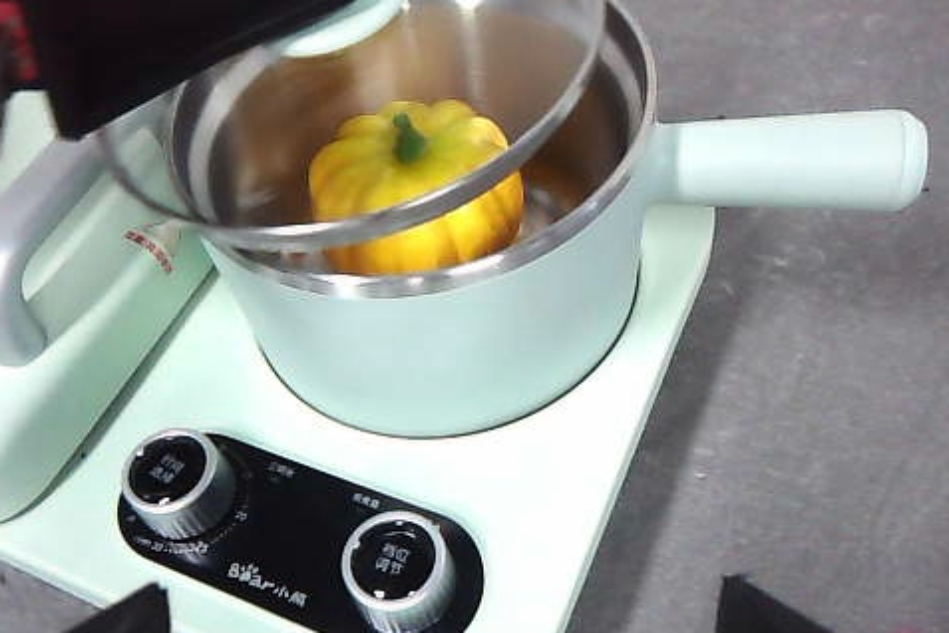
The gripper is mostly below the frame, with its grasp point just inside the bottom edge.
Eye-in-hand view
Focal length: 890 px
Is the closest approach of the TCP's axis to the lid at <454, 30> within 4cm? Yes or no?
no
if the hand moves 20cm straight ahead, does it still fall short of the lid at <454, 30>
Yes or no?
yes
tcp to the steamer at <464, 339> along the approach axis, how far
The gripper's remaining advance to be level with the steamer at <464, 339> is 153mm.
